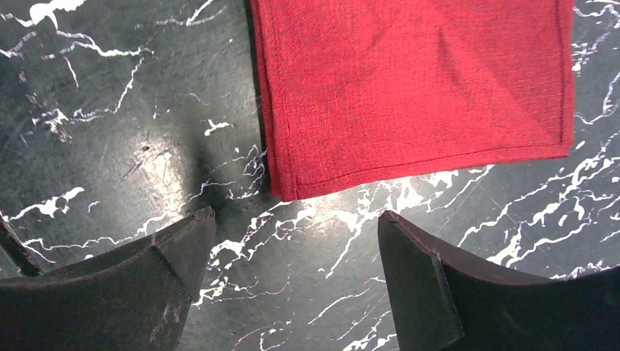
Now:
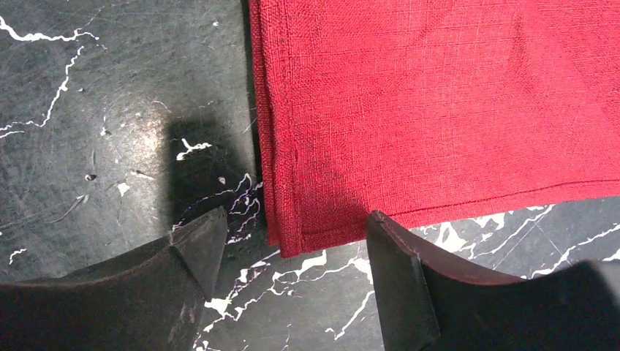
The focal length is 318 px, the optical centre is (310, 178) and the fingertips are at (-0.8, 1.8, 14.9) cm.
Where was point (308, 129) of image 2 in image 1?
[297, 108]
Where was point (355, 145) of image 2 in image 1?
[331, 121]
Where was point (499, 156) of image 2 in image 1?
[439, 129]
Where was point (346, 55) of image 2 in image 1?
[320, 58]
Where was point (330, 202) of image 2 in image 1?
[317, 162]
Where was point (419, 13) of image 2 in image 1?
[370, 28]
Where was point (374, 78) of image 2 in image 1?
[342, 73]
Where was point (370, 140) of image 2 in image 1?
[342, 117]
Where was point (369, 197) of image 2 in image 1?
[345, 158]
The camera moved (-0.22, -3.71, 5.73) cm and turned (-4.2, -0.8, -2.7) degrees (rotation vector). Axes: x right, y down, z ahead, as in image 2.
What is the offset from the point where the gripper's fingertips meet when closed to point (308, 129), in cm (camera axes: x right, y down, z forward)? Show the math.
In image 1: (297, 108)
Lens distortion: small
Corrected for the turn = (297, 108) rotated by (4.2, 0.8, 2.7) degrees = (305, 83)
Parallax in y = 83 - 129 = -46 px
Pixels from centre = 83 - 178 = -95 px
Depth = (focal length * move down - pixels from centre * move ahead) / parallax = (318 * (-3.71) - (-95) * 5.73) / (-46) = (-1179.78 - (-544.35)) / (-46) = -635.43 / (-46) = 13.8 cm
Right of the camera = (x - centre x) * depth / focal length = (308 - 310) * 13.8 / 318 = -0.1 cm
Down from the camera = (y - centre y) * depth / focal length = (129 - 178) * 13.8 / 318 = -2.1 cm
Offset = (right, down, depth) - fingertips = (-0.1, -2.1, 13.8) - (-0.8, 1.8, 14.9) = (0.7, -3.9, -1.1) cm
Between the fingers? no
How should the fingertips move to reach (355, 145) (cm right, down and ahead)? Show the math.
In image 1: (331, 121)
Lens distortion: small
Corrected for the turn = (331, 121) rotated by (4.2, 0.8, 2.7) degrees = (339, 98)
Parallax in y = 98 - 145 = -47 px
Pixels from centre = 98 - 178 = -80 px
Depth = (focal length * move down - pixels from centre * move ahead) / parallax = (318 * (-3.71) - (-80) * 5.73) / (-47) = (-1179.78 - (-458.4)) / (-47) = -721.38 / (-47) = 15.3 cm
Right of the camera = (x - centre x) * depth / focal length = (355 - 310) * 15.3 / 318 = 2.2 cm
Down from the camera = (y - centre y) * depth / focal length = (145 - 178) * 15.3 / 318 = -1.6 cm
Offset = (right, down, depth) - fingertips = (2.2, -1.6, 15.3) - (-0.8, 1.8, 14.9) = (3.0, -3.4, 0.4) cm
Between the fingers? no
